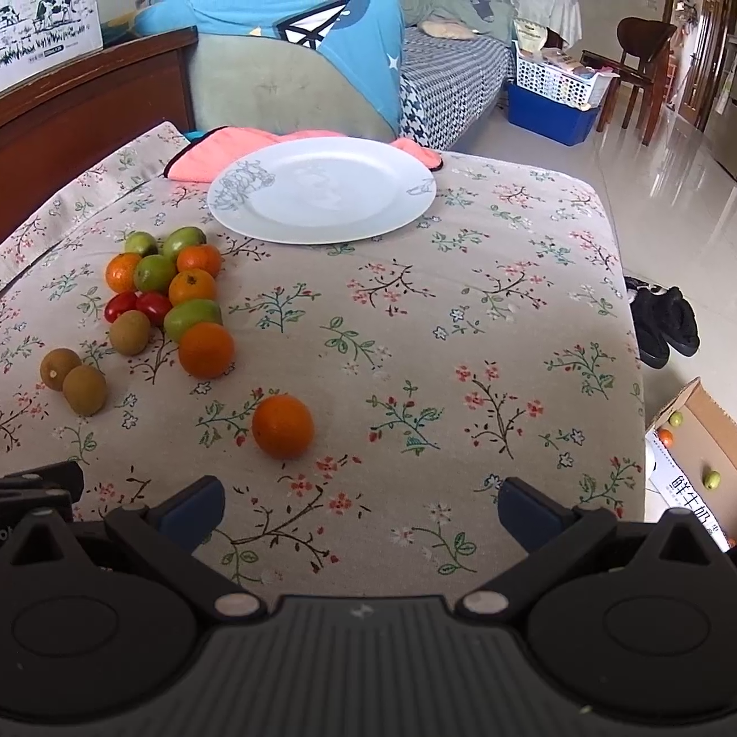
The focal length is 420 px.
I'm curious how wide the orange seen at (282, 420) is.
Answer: 2.9 cm
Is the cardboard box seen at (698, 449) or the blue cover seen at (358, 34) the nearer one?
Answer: the blue cover
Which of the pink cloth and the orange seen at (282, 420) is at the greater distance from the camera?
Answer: the pink cloth
